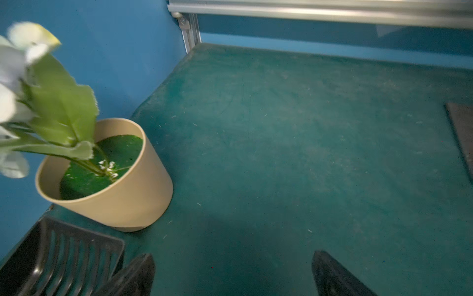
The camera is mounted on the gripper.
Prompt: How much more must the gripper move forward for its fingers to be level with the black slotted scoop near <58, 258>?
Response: Roughly 3.5 cm.

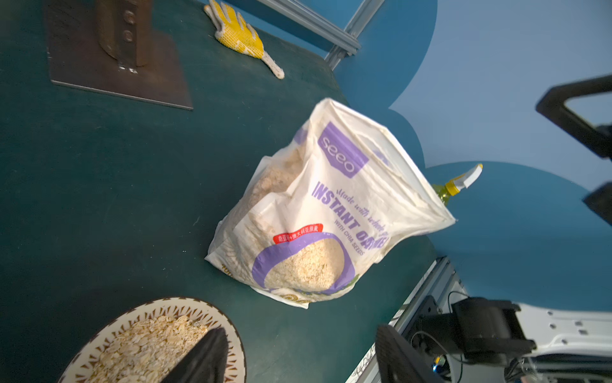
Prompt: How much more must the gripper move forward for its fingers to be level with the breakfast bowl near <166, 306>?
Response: Roughly 5.2 cm.

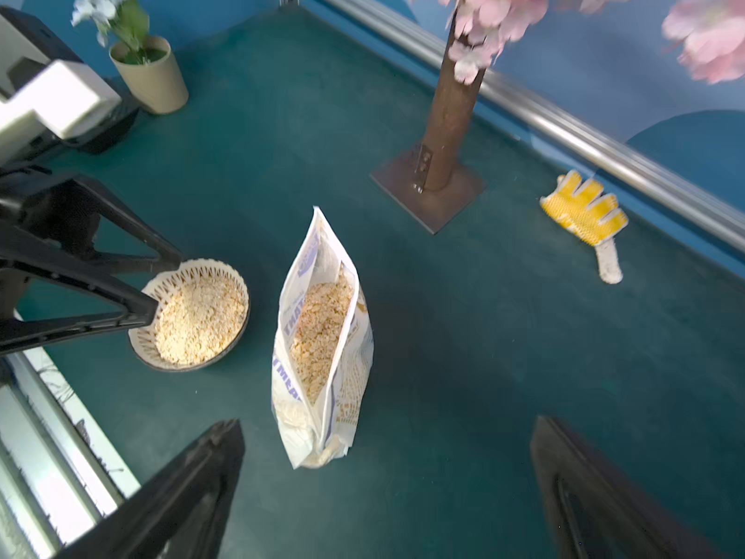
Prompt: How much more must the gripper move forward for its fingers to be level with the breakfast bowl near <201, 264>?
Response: Roughly 26.3 cm.

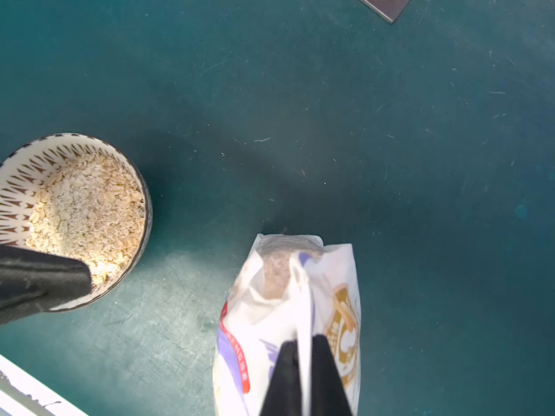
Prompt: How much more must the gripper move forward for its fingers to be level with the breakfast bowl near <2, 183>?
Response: Roughly 12.8 cm.

